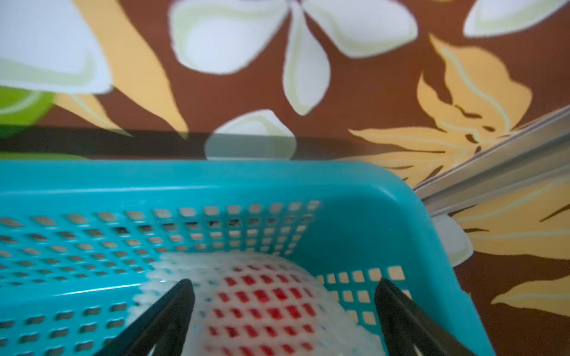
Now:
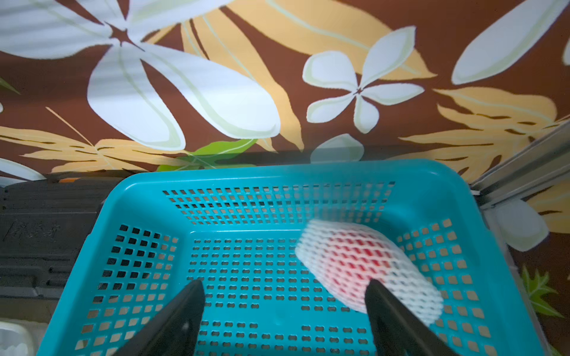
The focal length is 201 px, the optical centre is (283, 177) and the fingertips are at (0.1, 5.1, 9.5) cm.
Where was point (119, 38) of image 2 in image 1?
out of view
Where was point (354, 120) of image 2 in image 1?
[284, 81]
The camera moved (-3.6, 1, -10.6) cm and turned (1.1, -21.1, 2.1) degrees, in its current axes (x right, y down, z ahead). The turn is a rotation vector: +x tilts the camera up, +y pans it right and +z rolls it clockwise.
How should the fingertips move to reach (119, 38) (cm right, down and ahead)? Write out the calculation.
In image 1: out of view, so can't triangulate
Depth: about 13.9 cm
Right of the camera: about -11.4 cm
Down from the camera: about -9.0 cm
Offset = (right, down, depth) - fingertips = (-11.4, -9.0, 13.9) - (0.1, 5.1, 9.5) = (-11.5, -14.1, 4.4) cm
Would closing now pinch that exact spot? no
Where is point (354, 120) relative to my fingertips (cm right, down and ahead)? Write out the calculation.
In image 1: (284, 81)
Lens distortion: small
Without the rotation = (284, 81) rotated by (-1.1, 21.1, -2.1) degrees = (357, 78)
Disparity in y = 78 - 120 = -42 px
Pixels from centre = 78 - 177 = -99 px
Depth = (focal length * move down - pixels from centre * move ahead) / disparity = (201 * 1 - (-99) * (-10.6)) / (-42) = (201 - 1049.4) / (-42) = -848.4 / (-42) = 20.2 cm
Right of the camera: about 7.1 cm
Down from the camera: about -5.4 cm
Offset = (right, down, depth) - fingertips = (7.1, -5.4, 20.2) - (0.1, 5.1, 9.5) = (7.0, -10.5, 10.7) cm
Would closing now pinch that exact spot? no
